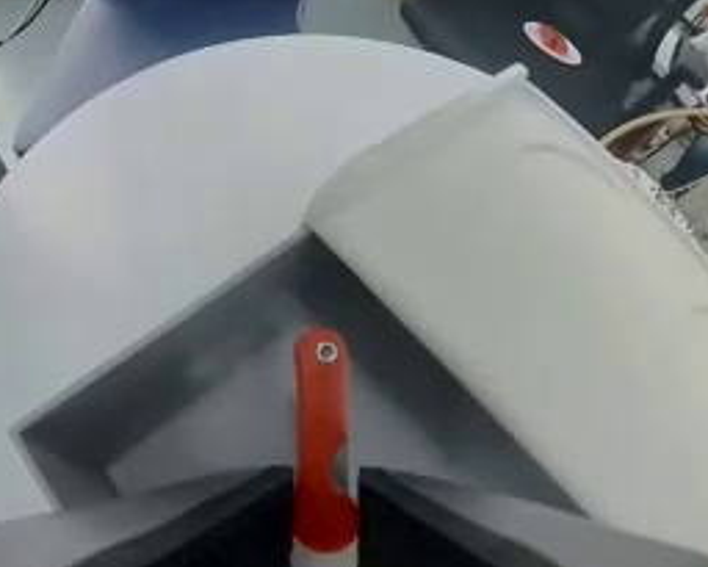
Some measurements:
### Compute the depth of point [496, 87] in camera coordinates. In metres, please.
That's 0.170 m.

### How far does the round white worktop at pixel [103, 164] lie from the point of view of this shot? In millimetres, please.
Around 192 mm.

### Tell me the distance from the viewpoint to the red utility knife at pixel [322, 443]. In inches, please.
4.1 in from the camera.

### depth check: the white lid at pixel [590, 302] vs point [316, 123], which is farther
Point [316, 123] is farther.

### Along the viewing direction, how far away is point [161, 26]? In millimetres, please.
Estimated at 525 mm.

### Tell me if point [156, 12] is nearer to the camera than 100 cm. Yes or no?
Yes

